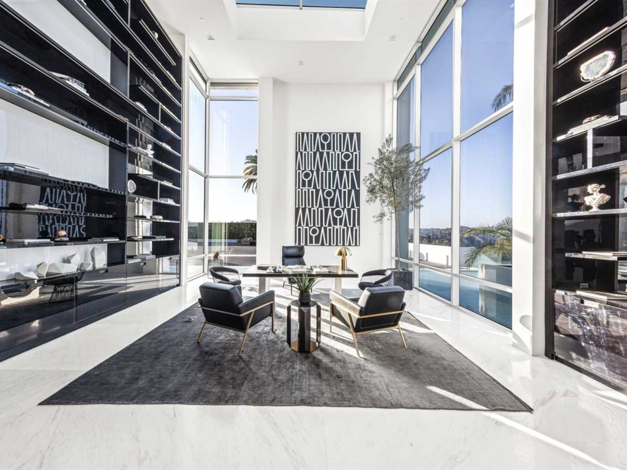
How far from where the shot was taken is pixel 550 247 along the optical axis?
322 centimetres

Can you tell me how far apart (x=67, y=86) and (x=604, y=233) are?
237 inches

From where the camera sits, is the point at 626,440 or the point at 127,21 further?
the point at 127,21

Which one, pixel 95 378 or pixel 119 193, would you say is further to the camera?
pixel 119 193

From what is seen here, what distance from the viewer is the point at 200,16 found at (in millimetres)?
5834

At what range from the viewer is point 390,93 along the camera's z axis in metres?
8.42

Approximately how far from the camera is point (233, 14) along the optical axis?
20.2 ft

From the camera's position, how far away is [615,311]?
2.66 m

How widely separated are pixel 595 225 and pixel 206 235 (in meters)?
7.89

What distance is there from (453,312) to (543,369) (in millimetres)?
2062

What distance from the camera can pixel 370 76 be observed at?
26.8 feet

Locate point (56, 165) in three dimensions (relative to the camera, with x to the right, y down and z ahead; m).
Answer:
(-3.29, -0.88, 3.69)

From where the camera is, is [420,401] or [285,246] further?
[285,246]

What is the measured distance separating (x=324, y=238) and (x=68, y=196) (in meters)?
5.83

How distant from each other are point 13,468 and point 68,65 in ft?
14.4

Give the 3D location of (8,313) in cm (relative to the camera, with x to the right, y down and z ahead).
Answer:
(-308, 79, 290)

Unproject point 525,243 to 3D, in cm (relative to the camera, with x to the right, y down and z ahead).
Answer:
(232, 9, 339)

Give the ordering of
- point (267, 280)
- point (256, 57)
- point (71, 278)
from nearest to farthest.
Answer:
1. point (71, 278)
2. point (267, 280)
3. point (256, 57)

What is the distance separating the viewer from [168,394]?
232 cm

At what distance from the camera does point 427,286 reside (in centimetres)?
645

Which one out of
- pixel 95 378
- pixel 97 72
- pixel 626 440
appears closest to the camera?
pixel 626 440

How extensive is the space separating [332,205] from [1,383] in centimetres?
707

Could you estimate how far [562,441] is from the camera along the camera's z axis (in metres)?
1.97
